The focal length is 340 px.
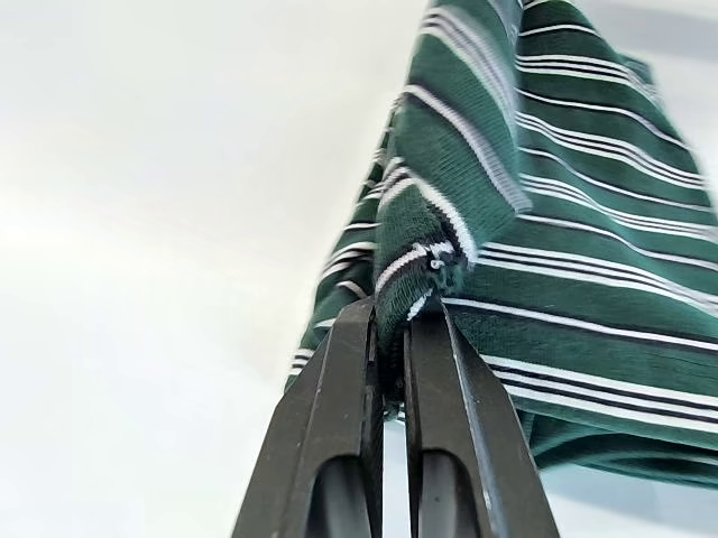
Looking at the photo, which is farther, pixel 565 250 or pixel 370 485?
pixel 565 250

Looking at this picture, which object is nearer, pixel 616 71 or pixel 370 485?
pixel 370 485

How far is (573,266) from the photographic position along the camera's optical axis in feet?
0.342

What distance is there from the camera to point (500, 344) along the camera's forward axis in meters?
0.095

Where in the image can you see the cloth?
(527, 224)

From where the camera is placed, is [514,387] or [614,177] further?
[614,177]

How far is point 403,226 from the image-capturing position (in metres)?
0.077

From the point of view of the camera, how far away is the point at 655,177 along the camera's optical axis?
0.517ft

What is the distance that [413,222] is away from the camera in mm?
76

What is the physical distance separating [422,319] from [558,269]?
0.058 metres

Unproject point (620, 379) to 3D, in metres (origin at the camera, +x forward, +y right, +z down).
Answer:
(0.089, 0.066, 0.024)

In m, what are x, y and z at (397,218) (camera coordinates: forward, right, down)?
(0.079, 0.007, -0.016)

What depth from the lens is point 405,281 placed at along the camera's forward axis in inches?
2.83

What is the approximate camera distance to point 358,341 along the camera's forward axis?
0.224 feet

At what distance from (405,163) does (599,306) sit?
0.222 ft

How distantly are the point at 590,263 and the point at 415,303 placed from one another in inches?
2.70

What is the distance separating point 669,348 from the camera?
0.093 m

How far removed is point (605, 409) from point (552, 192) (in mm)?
76
